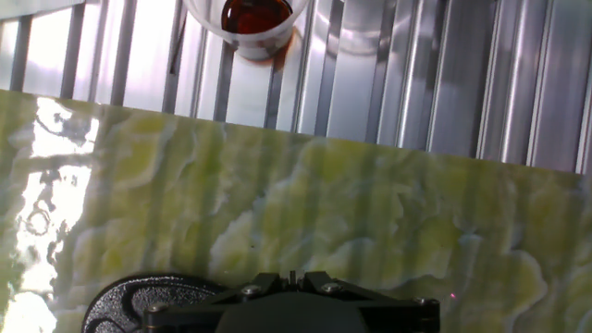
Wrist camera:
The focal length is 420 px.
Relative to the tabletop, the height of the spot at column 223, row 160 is 0 millimeters.
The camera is 306 millimeters above the tabletop.
